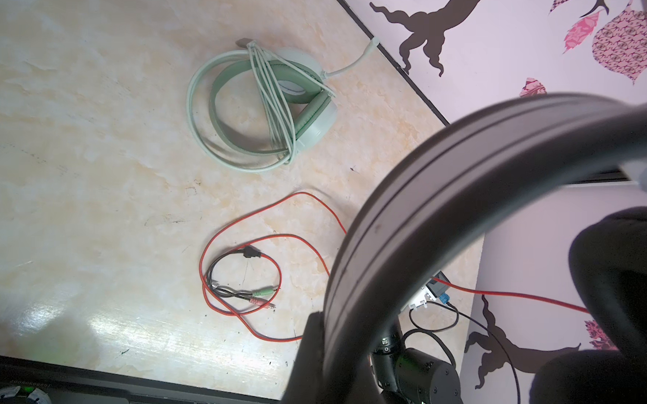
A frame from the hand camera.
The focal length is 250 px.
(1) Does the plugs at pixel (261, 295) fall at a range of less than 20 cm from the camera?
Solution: no
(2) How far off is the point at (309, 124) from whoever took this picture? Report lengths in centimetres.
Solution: Its depth is about 36.8 cm.
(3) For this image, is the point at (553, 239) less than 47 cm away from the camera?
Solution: no
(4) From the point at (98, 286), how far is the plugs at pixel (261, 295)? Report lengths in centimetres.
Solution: They're about 20.9 cm apart.
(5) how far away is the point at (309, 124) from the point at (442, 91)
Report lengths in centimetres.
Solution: They're about 50.2 cm apart.
